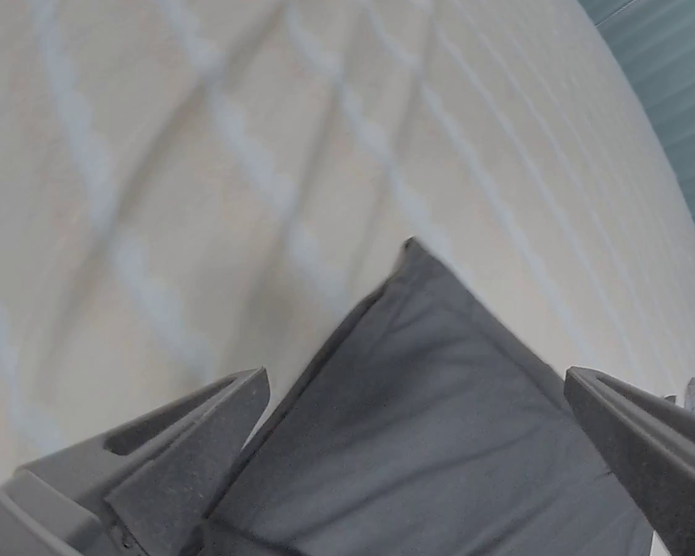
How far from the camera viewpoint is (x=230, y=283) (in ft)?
0.499

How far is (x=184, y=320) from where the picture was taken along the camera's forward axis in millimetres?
142

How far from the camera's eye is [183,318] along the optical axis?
0.142 m

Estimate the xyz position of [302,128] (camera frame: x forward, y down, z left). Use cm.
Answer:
(17.3, -8.5, 2.8)

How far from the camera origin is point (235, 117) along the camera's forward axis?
160 millimetres

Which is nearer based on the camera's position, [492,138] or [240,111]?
[240,111]

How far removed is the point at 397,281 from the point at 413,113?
128 mm

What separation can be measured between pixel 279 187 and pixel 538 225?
0.751 ft

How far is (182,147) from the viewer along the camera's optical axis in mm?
146

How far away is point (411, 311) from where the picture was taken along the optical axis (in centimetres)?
18.0

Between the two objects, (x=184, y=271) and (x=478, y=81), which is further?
(x=478, y=81)

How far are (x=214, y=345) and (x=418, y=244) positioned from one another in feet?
0.395

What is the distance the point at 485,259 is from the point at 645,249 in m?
0.412

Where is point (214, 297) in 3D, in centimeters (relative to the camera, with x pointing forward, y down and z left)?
(14.9, 1.0, 6.2)

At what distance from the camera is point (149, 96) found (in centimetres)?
14.1

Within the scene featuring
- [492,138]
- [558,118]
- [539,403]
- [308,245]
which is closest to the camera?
[308,245]

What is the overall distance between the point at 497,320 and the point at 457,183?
10.4 centimetres

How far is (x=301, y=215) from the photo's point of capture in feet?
0.555

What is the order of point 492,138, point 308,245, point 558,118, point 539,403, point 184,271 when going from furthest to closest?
point 558,118
point 492,138
point 539,403
point 308,245
point 184,271

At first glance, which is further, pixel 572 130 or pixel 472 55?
pixel 572 130

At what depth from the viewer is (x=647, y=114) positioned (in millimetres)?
840

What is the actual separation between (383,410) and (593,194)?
372 mm

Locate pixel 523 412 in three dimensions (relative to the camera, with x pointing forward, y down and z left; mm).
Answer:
(209, 105, -124)
